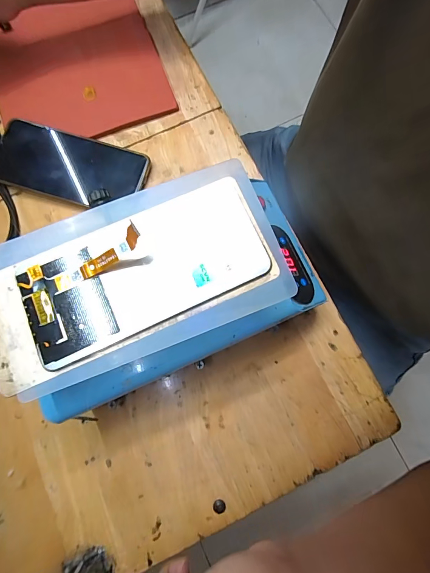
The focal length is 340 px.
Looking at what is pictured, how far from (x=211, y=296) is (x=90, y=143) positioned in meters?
0.268

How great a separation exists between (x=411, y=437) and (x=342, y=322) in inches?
32.45

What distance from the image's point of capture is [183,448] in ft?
1.094

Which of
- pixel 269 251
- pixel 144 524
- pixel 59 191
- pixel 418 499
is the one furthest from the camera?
pixel 59 191

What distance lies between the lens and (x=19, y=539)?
320mm

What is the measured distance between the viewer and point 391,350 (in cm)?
51.6

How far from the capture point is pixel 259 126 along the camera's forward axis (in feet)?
4.154

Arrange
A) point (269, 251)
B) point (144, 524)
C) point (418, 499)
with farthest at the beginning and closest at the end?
point (144, 524), point (418, 499), point (269, 251)

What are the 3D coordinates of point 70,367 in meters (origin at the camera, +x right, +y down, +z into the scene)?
(-0.089, 0.050, 0.216)

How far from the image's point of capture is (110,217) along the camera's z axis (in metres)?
0.232

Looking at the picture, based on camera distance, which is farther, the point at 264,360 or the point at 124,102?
the point at 124,102

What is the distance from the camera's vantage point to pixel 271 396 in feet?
1.115

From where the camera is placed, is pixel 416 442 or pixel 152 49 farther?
pixel 416 442

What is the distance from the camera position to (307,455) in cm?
32.7

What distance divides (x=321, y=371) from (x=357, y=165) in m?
0.209

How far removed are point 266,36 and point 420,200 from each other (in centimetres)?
120.3

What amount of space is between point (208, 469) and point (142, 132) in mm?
368

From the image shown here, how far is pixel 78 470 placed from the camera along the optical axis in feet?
1.092

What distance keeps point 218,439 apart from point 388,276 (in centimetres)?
24.7

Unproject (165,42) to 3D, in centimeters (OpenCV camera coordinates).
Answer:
(-6.3, -31.3, 41.7)

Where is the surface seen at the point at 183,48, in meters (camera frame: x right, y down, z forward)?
(-0.040, -0.301, 0.411)

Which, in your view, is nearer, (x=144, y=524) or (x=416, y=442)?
(x=144, y=524)

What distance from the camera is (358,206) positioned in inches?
14.03
